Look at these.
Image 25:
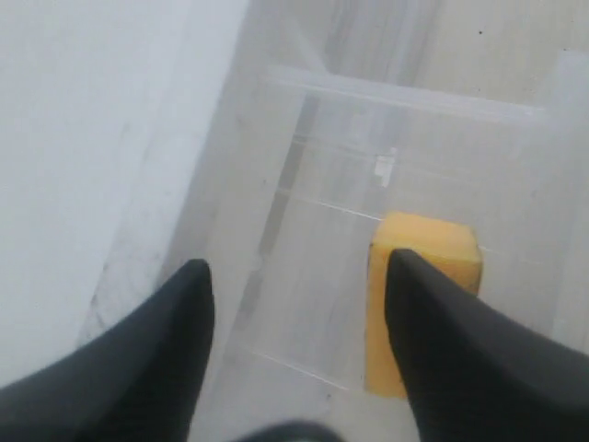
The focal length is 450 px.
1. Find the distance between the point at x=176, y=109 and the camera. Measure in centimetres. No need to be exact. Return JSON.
{"result_cm": 15}
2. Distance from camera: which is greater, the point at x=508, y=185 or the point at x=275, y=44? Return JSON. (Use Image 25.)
{"result": "point at x=508, y=185"}
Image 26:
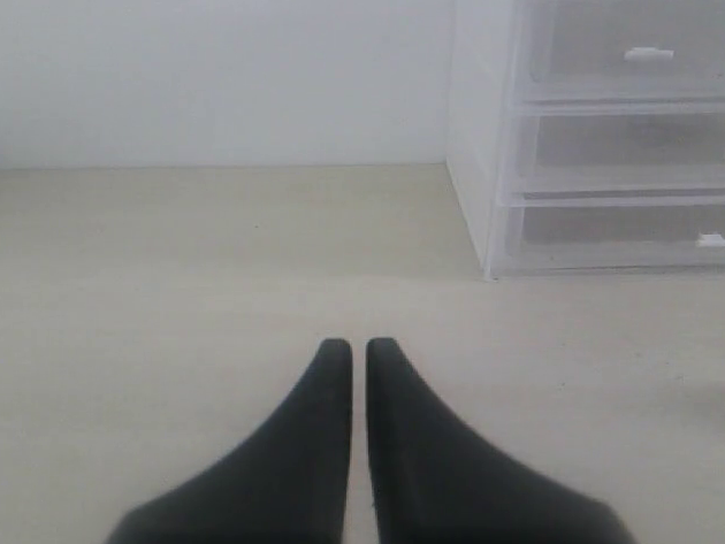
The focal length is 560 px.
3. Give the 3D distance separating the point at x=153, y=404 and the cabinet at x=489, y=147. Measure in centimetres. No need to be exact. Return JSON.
{"result_cm": 31}
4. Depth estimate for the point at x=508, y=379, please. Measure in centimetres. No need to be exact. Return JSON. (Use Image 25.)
{"result_cm": 7}
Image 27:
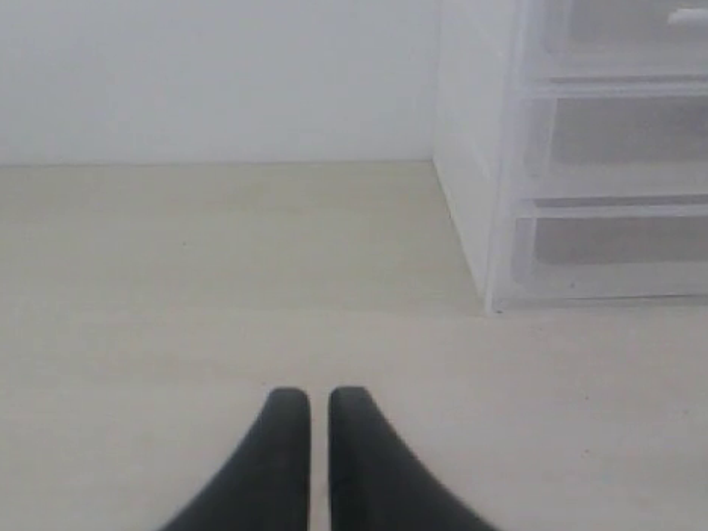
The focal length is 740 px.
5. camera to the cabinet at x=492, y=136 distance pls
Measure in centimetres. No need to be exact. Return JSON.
{"result_cm": 45}
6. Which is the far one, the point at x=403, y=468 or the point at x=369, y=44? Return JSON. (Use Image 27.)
{"result": "point at x=369, y=44"}
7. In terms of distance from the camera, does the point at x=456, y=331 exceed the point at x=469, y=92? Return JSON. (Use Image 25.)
{"result": false}
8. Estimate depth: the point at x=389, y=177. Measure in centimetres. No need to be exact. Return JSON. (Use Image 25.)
{"result_cm": 36}
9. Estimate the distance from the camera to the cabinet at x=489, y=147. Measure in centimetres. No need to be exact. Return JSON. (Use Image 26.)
{"result_cm": 45}
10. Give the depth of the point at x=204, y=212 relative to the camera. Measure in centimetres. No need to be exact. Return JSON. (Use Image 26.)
{"result_cm": 59}
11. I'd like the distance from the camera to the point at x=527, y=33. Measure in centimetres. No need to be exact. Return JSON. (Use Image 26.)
{"result_cm": 38}
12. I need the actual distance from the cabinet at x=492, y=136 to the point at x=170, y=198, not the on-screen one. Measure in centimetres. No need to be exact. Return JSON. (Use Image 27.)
{"result_cm": 29}
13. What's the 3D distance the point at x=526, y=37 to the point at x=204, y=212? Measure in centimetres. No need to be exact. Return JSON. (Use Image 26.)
{"result_cm": 36}
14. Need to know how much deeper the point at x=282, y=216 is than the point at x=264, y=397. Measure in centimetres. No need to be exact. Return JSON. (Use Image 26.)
{"result_cm": 21}
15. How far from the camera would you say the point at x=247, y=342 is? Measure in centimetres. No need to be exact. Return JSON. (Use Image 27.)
{"result_cm": 45}
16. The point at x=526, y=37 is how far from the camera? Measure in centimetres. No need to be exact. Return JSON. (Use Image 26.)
{"result_cm": 38}
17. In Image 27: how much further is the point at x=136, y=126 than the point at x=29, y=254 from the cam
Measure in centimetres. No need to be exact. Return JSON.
{"result_cm": 12}
